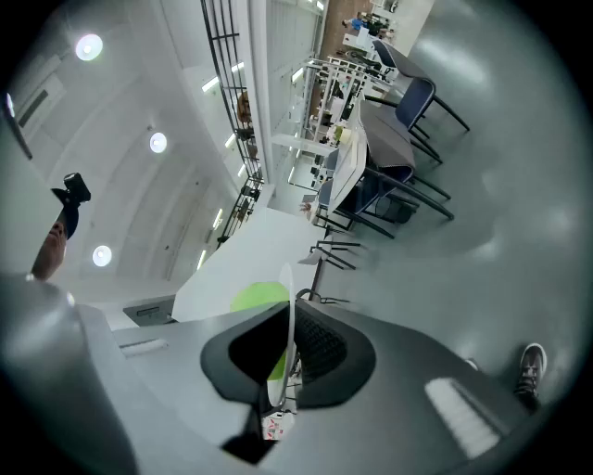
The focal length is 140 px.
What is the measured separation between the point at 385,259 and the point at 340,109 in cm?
322.7

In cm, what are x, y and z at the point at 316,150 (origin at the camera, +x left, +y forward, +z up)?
(-66.1, 376.9, 244.3)

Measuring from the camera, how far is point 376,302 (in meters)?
1.214

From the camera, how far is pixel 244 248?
3.559 meters

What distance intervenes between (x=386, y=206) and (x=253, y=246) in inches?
123.40

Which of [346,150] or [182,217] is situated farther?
[182,217]

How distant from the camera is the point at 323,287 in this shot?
2.848 m

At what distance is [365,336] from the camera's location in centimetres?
5.4

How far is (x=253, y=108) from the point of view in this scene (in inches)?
108.15

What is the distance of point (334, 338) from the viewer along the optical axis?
6.1 cm

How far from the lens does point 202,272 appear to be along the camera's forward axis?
344.2cm

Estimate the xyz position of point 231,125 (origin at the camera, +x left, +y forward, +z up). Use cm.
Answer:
(198.5, 357.3, 340.6)

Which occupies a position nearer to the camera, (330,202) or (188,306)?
(330,202)

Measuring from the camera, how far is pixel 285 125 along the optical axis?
3.961m

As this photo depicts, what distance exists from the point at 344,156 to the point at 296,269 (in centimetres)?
269.2

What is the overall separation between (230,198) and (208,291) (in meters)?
4.570

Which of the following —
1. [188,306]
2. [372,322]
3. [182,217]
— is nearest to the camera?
[372,322]
